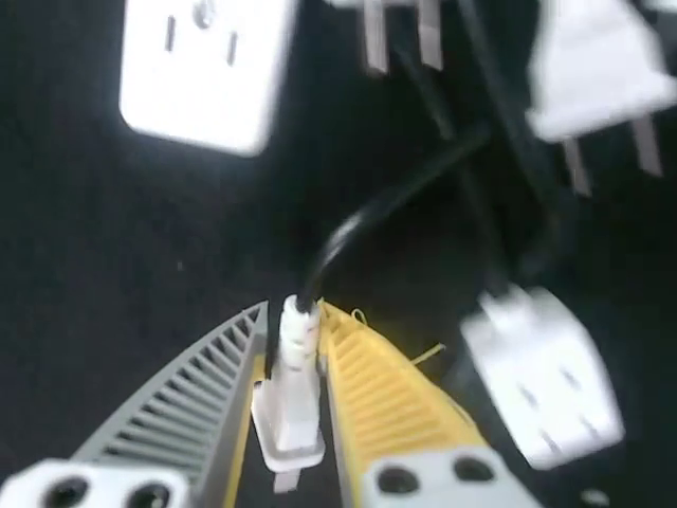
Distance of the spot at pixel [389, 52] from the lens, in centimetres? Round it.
12 cm

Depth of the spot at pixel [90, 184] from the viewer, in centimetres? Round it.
14 cm

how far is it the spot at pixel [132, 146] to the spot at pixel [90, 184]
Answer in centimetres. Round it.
2 cm

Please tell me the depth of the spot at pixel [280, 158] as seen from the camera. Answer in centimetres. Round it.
13 cm

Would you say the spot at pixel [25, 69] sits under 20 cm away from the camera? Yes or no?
Yes

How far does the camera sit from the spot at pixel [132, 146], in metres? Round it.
0.13 m

